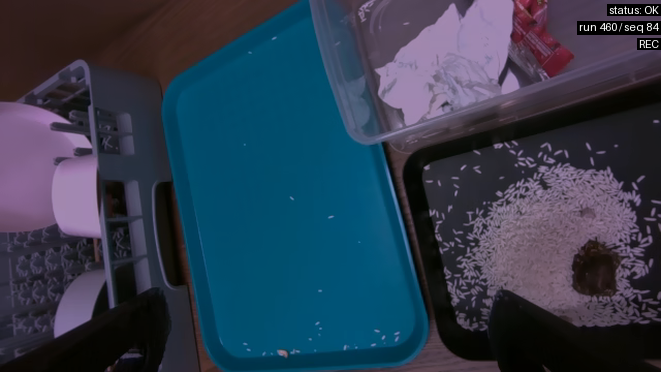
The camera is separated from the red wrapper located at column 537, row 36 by 260 millimetres.
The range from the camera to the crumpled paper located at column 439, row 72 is 290 millimetres.
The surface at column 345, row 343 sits 365 millimetres from the camera.
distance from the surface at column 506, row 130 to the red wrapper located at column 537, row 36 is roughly 76 millimetres
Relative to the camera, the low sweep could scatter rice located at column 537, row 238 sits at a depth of 285 millimetres.
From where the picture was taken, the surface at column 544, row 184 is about 284 millimetres away.
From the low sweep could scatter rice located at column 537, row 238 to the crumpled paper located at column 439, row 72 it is 165 millimetres.
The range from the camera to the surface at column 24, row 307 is 622 millimetres.
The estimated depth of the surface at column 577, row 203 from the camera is 273 millimetres.
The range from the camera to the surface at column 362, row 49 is 355 millimetres.
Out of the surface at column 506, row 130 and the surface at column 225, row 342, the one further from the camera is the surface at column 225, row 342.
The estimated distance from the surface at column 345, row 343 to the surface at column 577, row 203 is 261 millimetres.
